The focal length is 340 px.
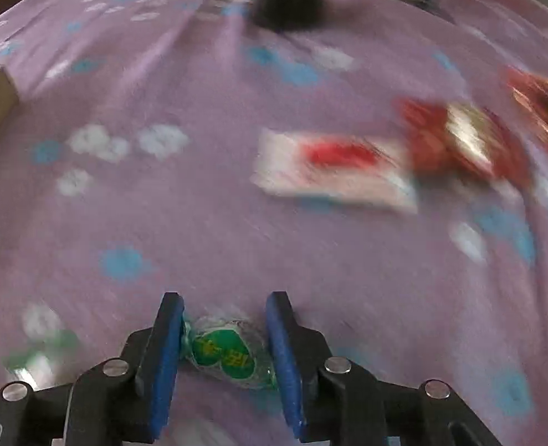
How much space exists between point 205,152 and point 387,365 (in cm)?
13.3

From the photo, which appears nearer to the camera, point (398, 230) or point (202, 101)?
point (398, 230)

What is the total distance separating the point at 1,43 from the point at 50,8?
0.09 m

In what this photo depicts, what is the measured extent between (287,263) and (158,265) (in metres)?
0.06

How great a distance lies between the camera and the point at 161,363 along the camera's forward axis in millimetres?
79

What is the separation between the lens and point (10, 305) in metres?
0.12

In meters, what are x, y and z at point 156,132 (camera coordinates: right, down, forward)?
(-0.066, -0.051, 0.181)

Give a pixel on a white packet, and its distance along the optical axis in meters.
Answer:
[334,170], 0.157 meters

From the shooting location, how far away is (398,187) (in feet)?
0.50

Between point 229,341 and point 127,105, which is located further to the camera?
point 127,105

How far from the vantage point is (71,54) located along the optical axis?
23.7 centimetres

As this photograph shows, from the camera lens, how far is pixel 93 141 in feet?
0.59

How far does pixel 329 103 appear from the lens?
0.627 feet

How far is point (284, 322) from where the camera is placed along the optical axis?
0.10 metres

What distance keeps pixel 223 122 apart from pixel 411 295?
13.2 centimetres

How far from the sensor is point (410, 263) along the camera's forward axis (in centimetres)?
14.1

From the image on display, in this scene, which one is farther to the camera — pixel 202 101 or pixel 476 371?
pixel 202 101

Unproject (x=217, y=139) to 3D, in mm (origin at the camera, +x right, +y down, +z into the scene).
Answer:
(-30, -45, 177)
